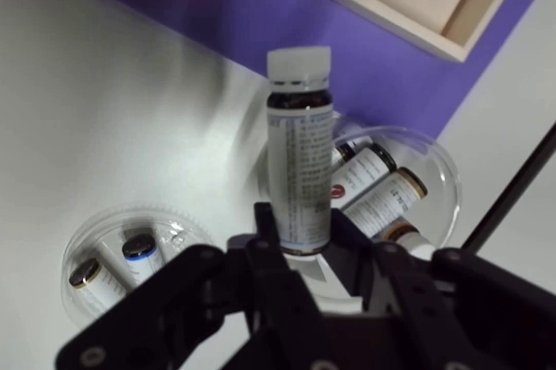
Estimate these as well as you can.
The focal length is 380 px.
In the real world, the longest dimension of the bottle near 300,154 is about 0.081 meters.
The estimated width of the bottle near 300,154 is 0.026 meters.
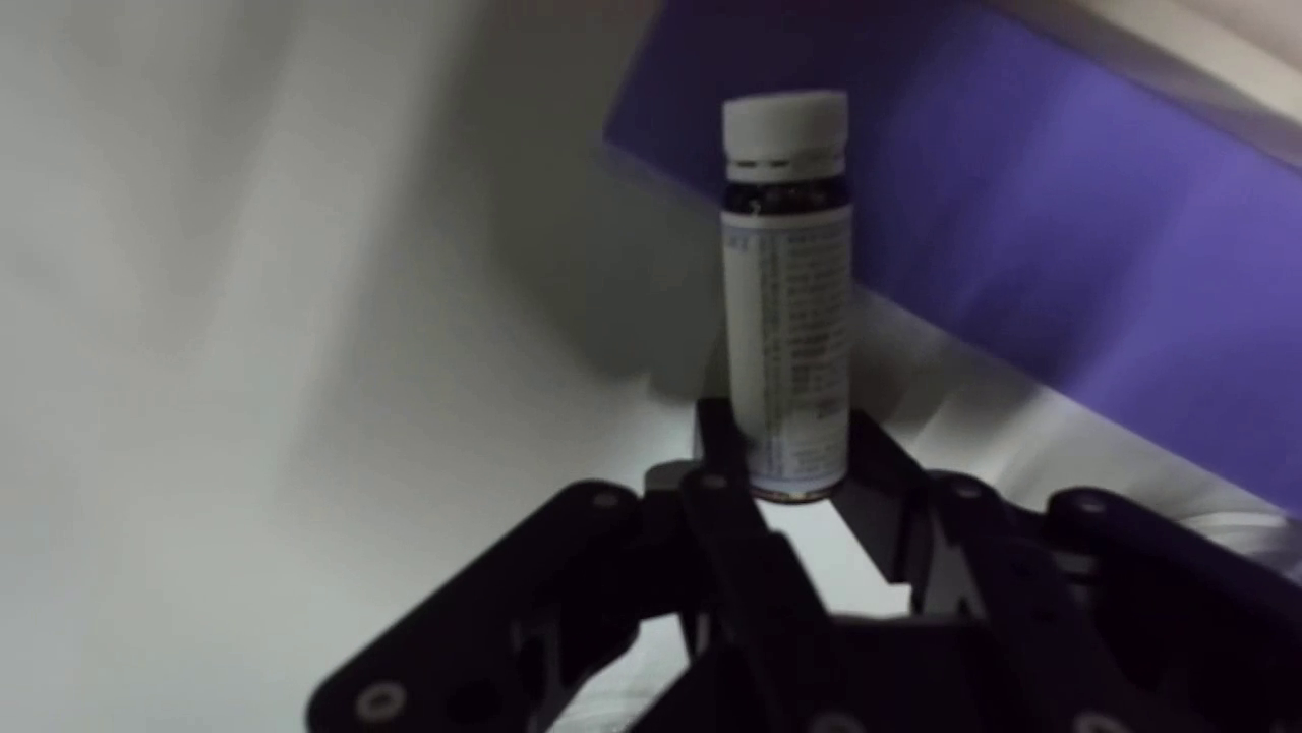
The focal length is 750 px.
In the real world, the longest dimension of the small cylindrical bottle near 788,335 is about 0.078 meters.
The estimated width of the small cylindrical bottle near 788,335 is 0.024 meters.
